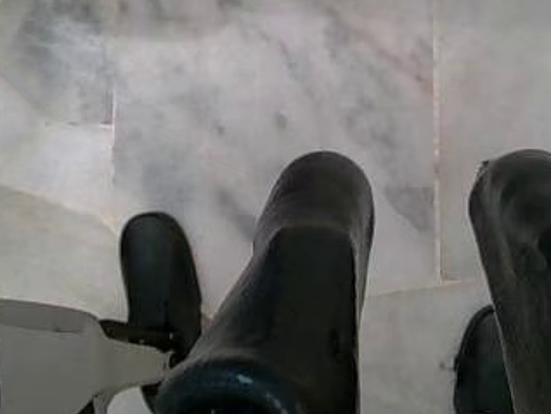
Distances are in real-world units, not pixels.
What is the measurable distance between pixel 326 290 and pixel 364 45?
1.938 ft

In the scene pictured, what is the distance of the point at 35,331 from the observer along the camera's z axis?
0.42 meters

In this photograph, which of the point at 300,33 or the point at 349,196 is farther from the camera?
the point at 300,33

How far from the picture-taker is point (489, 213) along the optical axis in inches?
3.81

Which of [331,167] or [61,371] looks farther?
[61,371]

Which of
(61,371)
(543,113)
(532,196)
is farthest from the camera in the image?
(543,113)

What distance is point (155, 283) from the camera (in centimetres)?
65.2

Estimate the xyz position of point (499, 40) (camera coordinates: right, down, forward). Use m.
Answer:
(0.203, -0.151, 0.610)

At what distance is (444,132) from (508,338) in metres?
0.55

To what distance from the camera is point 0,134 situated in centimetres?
70.8

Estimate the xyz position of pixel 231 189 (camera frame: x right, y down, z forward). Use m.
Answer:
(-0.041, -0.018, 0.665)

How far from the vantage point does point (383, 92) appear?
0.63 m

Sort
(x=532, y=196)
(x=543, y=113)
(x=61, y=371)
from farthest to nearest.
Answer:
(x=543, y=113)
(x=61, y=371)
(x=532, y=196)

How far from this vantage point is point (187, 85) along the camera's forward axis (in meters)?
0.67

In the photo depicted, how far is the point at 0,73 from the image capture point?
27.76 inches

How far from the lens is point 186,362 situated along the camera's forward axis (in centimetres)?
6.7

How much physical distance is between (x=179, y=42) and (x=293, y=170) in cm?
59.7

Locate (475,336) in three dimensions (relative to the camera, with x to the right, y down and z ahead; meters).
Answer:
(0.176, 0.112, 0.621)

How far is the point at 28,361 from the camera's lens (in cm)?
41.1

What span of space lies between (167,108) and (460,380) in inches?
14.42

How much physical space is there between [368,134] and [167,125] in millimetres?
193

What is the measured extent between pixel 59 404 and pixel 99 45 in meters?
0.37

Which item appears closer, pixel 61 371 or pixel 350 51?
pixel 61 371
